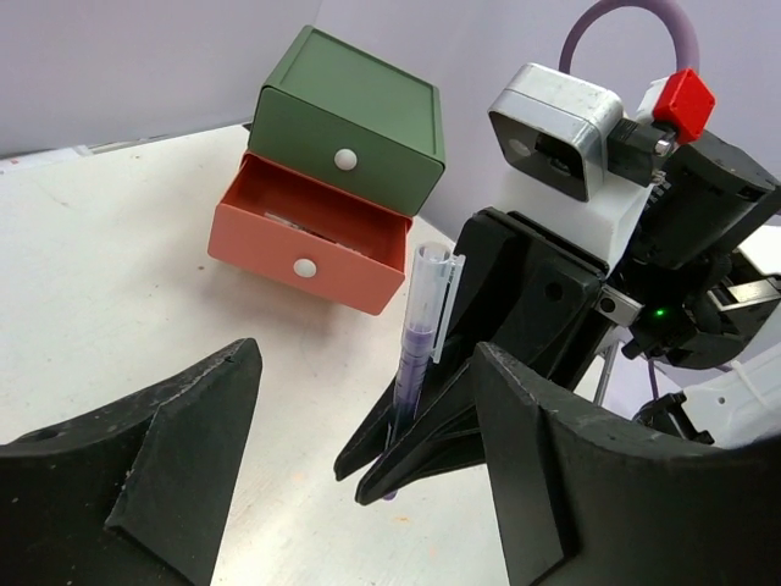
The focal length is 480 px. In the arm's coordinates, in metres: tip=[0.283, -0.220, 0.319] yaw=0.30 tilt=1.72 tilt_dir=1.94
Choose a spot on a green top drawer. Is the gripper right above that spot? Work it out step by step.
Green top drawer: at (332, 98)
Where the gripper would land: below the image
Error right in the image ~ -0.022 m
Error up in the image ~ 0.374 m
Image right, in the arm's axes = (cos(yaw), sin(yaw)) = (cos(0.30), sin(0.30)) = (0.955, 0.296)
Image up, in the arm's axes = (-sin(yaw), cos(yaw)) = (-0.296, 0.955)
Move = error right * image right + error up * image up = -0.022 * (0.955, 0.296) + 0.374 * (-0.296, 0.955) = (-0.132, 0.351) m
Goal = tip + move = (0.283, -0.220) + (-0.132, 0.351) = (0.151, 0.131) m
Distance to move = sqrt((-0.132)**2 + 0.351**2) = 0.375 m
Lined up (within 0.02 m)? 0.375 >= 0.02, so no
